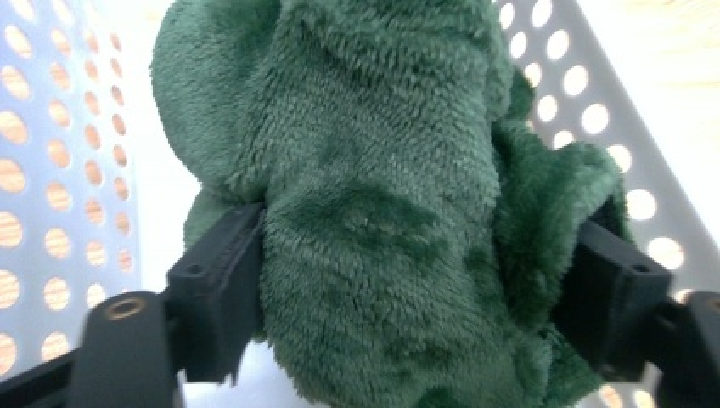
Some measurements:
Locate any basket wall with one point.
(50,170)
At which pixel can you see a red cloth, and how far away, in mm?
This image doesn't seem to have a red cloth in it.
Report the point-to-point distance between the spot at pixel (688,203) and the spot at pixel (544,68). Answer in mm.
61 mm
